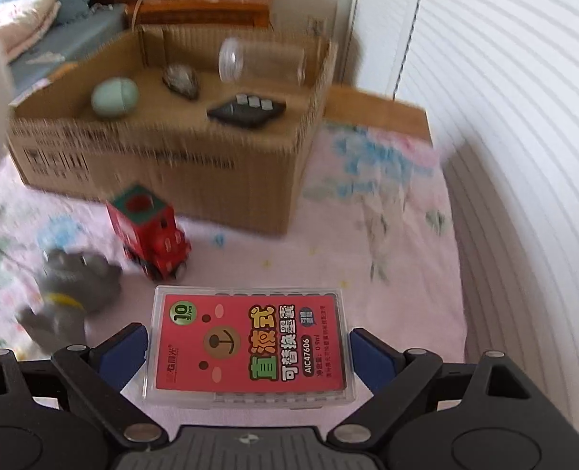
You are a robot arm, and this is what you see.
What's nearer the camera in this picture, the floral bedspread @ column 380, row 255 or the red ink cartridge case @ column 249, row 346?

the red ink cartridge case

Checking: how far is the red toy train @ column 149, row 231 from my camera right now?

7.7 inches

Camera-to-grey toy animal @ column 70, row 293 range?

6.8 inches

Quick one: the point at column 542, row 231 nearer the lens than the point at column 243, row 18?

yep

